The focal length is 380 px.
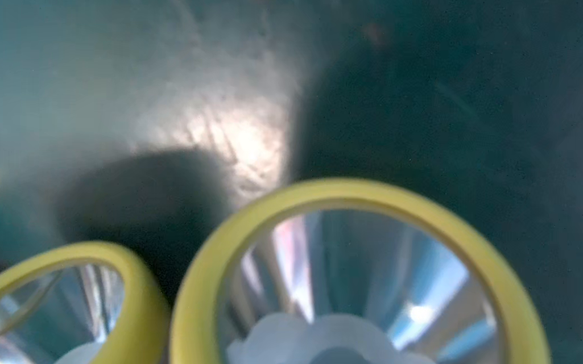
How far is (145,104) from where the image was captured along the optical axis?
0.243ft

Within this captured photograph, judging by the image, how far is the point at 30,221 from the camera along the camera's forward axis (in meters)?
0.100

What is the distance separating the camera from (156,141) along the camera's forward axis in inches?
3.06

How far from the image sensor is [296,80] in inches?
2.55

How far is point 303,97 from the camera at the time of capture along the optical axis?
0.216 ft

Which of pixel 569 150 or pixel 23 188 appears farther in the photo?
pixel 23 188

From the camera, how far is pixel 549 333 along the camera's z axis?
79 millimetres

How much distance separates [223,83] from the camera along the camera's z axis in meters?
0.068

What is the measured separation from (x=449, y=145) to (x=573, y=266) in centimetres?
3.4

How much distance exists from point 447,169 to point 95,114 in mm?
68

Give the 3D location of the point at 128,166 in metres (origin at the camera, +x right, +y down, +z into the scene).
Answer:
(-0.034, -0.003, 0.083)

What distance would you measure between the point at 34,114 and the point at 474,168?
87mm

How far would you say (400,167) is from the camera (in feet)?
0.223

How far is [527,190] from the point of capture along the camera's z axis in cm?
6.5

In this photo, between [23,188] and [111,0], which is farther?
[23,188]

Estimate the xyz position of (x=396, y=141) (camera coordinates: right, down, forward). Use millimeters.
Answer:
(18, -7, 66)

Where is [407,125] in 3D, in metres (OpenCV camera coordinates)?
(0.020, -0.009, 0.064)

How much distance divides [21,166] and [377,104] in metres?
0.081

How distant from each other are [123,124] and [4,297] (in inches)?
1.70

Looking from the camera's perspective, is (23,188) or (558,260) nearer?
(558,260)
